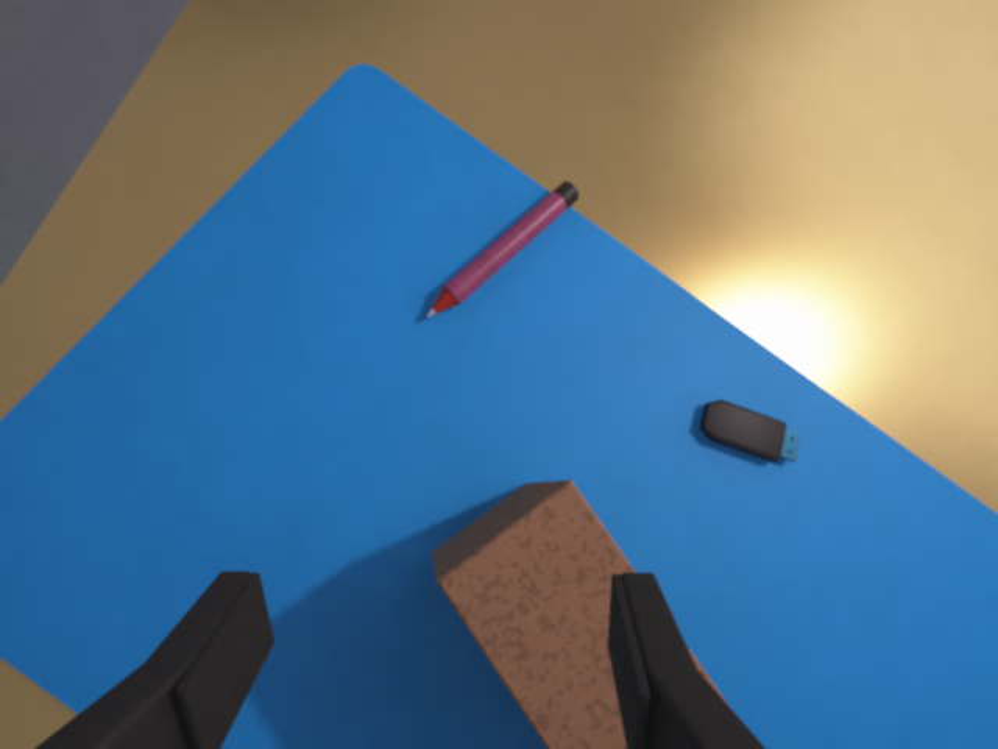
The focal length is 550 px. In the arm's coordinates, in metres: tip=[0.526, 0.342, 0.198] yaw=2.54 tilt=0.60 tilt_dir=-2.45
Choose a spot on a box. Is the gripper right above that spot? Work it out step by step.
Box: pixel (543, 609)
Where the gripper would land if it went straight down: (428, 551)
Offset right in the picture ≈ 0.034 m
Offset up in the picture ≈ -0.008 m
Picture right, in the arm's axes = (cos(yaw), sin(yaw)) = (cos(2.54), sin(2.54)) = (-0.824, 0.566)
Picture up, in the arm's axes = (-sin(yaw), cos(yaw)) = (-0.566, -0.824)
Move = offset right · picture right + offset up · picture up = 0.034 · (-0.824, 0.566) + (-0.008) · (-0.566, -0.824) = (-0.023, 0.026) m
Goal = tip + move = (0.526, 0.342) + (-0.023, 0.026) = (0.503, 0.368) m
Length of the move = √((-0.023)² + 0.026²) = 0.035 m
Lined up (within 0.02 m)? 0.035 ≥ 0.02, so no
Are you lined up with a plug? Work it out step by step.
Plug: pixel (749, 431)
Where the gripper would land if it went straight down: (428, 551)
Offset right in the picture ≈ 0.152 m
Offset up in the picture ≈ 0.054 m
Picture right, in the arm's axes = (cos(yaw), sin(yaw)) = (cos(2.54), sin(2.54)) = (-0.824, 0.566)
Picture up, in the arm's axes = (-sin(yaw), cos(yaw)) = (-0.566, -0.824)
Move = offset right · picture right + offset up · picture up = 0.152 · (-0.824, 0.566) + 0.054 · (-0.566, -0.824) = (-0.156, 0.042) m
Goal = tip + move = (0.526, 0.342) + (-0.156, 0.042) = (0.370, 0.384) m
Length of the move = √((-0.156)² + 0.042²) = 0.162 m
Lined up (within 0.02 m)? 0.162 ≥ 0.02, so no
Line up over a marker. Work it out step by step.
Marker: pixel (506, 247)
Where the gripper would land if it went straight down: (428, 551)
Offset right in the picture ≈ 0.034 m
Offset up in the picture ≈ 0.140 m
Picture right, in the arm's axes = (cos(yaw), sin(yaw)) = (cos(2.54), sin(2.54)) = (-0.824, 0.566)
Picture up, in the arm's axes = (-sin(yaw), cos(yaw)) = (-0.566, -0.824)
Move = offset right · picture right + offset up · picture up = 0.034 · (-0.824, 0.566) + 0.140 · (-0.566, -0.824) = (-0.107, -0.096) m
Goal = tip + move = (0.526, 0.342) + (-0.107, -0.096) = (0.419, 0.246) m
Length of the move = √((-0.107)² + (-0.096)²) = 0.144 m
Lined up already (within 0.02 m)? 0.144 ≥ 0.02, so no
